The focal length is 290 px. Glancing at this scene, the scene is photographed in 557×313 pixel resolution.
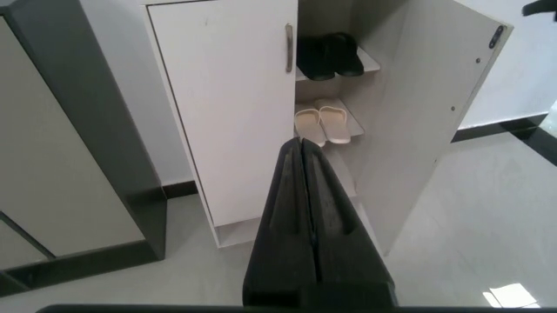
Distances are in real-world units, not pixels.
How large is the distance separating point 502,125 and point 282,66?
4.953 feet

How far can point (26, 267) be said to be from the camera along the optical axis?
3.105 feet

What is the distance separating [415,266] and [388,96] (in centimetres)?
66.7

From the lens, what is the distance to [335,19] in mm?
920

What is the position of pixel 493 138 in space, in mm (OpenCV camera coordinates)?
(1127, -118, 1492)

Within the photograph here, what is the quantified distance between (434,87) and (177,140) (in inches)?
33.73

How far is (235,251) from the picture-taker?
1.110m

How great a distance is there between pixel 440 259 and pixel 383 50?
31.73 inches

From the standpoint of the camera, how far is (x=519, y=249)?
1108 mm

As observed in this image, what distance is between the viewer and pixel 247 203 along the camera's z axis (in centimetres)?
94.6

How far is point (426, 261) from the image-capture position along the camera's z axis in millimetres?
1078

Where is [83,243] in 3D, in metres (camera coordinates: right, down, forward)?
(-0.604, 0.258, 0.895)

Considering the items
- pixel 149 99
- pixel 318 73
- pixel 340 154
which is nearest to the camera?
pixel 318 73

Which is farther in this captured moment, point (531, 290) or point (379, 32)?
point (531, 290)

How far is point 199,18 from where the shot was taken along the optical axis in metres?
0.514

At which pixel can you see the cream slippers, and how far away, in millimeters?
(328, 124), 973 millimeters

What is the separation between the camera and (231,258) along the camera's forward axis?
1.090m

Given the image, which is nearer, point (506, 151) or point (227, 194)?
point (227, 194)
